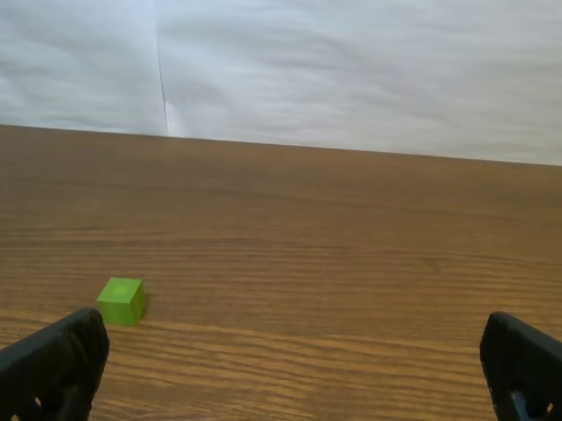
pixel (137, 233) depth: 422 millimeters
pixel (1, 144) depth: 599 millimeters
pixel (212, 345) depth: 299 millimeters
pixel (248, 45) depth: 561 millimeters
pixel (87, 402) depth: 91 millimeters
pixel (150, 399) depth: 259 millimeters
